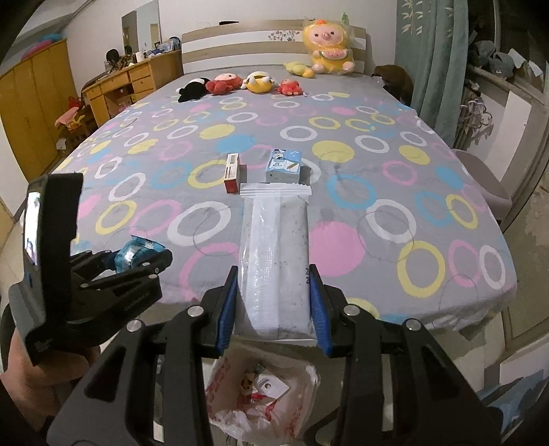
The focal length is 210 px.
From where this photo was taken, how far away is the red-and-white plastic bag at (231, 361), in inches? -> roughly 17.6 inches
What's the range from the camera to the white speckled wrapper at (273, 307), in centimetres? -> roughly 9.5 centimetres
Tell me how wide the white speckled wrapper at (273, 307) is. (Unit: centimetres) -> roughly 3.6 centimetres
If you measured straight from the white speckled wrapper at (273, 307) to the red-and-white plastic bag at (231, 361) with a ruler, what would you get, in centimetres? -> roughly 48.7 centimetres
